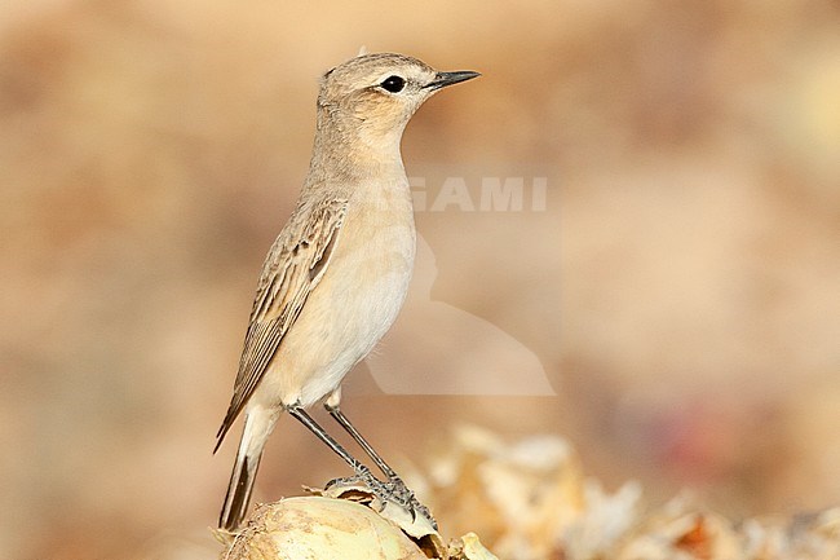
* **length (the bird at (334, 270)):** 6.1in.
* **camera depth of the bird at (334, 270):** 19.2in.
